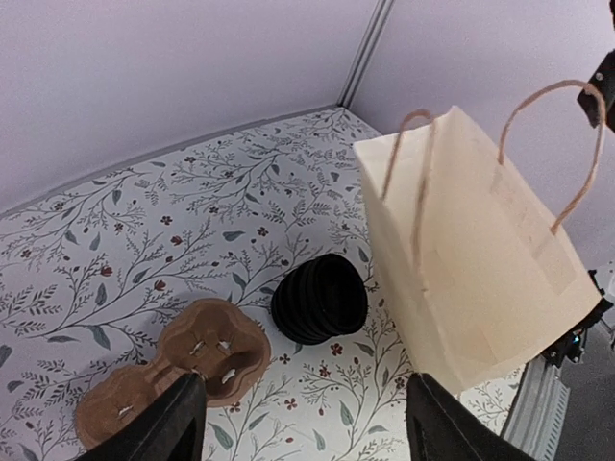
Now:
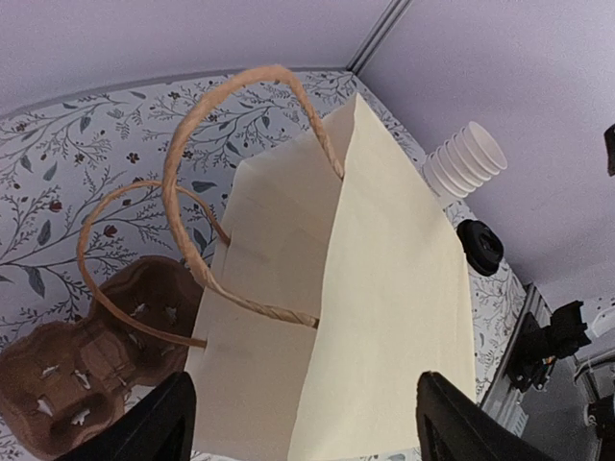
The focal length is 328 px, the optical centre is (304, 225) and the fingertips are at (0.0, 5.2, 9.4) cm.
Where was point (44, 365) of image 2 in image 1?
[120, 406]
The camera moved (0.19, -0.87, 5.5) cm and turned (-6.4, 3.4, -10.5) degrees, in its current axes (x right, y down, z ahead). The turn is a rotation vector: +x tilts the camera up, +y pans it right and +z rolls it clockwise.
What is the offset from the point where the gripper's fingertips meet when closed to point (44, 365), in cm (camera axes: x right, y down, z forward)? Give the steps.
In image 1: (120, 406)
Lens distortion: too large to triangulate
Depth ~ 20.4 cm
Right of the camera ~ -22.5 cm
Down from the camera ~ 12.1 cm
Offset = (right, down, depth) - fingertips = (-22.5, 12.1, 20.4) - (0.0, 5.2, 9.4) = (-22.5, 6.9, 11.0) cm
If I closed now, would that point be between the fingertips? no
